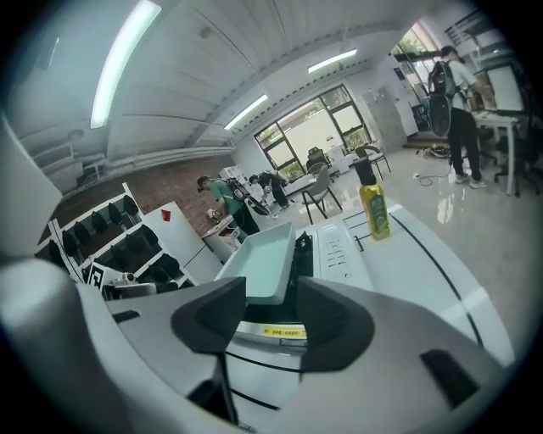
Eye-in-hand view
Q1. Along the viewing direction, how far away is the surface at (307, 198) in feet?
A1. 6 ft

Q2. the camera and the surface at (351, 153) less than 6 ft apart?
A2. No

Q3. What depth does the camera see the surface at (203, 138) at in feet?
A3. 9 ft

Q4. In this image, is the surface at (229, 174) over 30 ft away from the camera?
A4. No

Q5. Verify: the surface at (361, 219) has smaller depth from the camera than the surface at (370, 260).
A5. No

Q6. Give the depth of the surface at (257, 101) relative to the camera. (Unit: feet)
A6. 6 ft

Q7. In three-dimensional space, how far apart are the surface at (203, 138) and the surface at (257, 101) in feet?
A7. 5 ft

